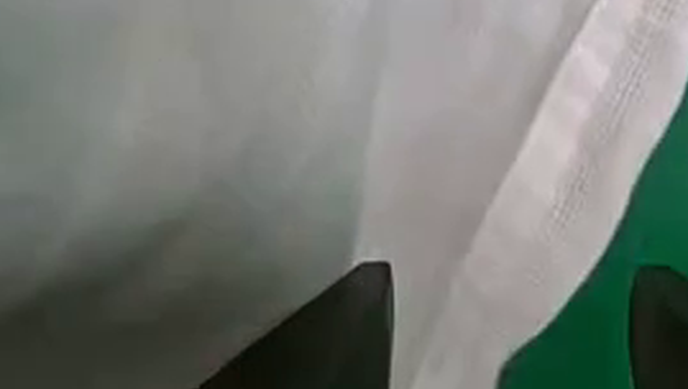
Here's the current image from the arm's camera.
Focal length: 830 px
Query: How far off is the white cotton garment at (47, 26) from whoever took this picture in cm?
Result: 12.9
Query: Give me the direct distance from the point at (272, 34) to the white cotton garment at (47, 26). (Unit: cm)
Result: 3.4
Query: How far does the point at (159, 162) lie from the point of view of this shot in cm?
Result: 13.8
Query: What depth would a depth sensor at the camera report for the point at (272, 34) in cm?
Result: 13.7
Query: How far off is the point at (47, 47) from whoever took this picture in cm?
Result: 12.9
